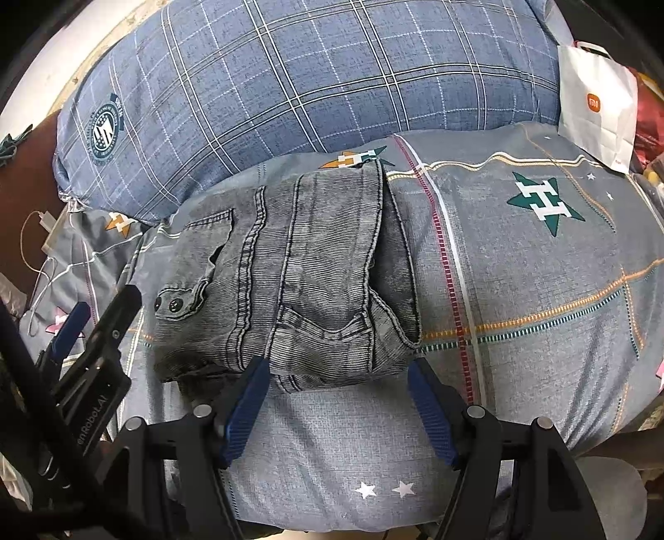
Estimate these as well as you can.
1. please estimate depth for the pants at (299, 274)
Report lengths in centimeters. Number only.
17.8
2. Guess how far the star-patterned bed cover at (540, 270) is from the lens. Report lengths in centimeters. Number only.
19.7
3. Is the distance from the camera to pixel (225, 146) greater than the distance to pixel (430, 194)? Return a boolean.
true
